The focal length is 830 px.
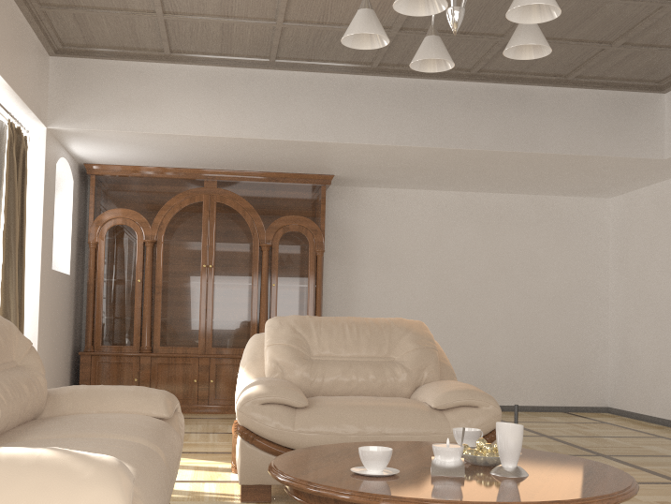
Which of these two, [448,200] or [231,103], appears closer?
[231,103]

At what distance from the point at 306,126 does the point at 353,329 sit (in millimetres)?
2450

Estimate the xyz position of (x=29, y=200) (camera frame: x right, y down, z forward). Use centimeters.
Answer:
(-232, -39, 628)

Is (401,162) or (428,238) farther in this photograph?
(428,238)

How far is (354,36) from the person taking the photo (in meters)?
2.92

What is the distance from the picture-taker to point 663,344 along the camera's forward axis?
7841 mm

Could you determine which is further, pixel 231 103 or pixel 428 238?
pixel 428 238

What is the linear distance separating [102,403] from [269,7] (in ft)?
10.3

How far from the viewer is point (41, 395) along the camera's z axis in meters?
3.12

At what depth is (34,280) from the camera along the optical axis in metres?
6.23

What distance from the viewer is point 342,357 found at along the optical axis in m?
4.56

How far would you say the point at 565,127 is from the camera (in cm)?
692

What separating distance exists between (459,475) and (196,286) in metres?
5.61

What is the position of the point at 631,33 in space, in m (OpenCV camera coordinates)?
(2.01, -1.48, 5.76)

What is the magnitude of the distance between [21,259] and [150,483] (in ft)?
14.1

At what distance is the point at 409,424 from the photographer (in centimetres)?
396

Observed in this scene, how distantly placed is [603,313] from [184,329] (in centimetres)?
444

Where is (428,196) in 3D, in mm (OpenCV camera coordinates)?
(973, -583, 8779)

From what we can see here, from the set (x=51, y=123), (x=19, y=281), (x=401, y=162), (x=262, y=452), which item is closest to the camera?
(x=262, y=452)

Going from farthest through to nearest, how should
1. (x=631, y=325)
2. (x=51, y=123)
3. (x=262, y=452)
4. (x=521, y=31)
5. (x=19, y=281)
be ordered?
1. (x=631, y=325)
2. (x=51, y=123)
3. (x=19, y=281)
4. (x=262, y=452)
5. (x=521, y=31)

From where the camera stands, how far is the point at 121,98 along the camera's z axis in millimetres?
6440

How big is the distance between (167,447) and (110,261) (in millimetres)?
5226

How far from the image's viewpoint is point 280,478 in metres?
2.45
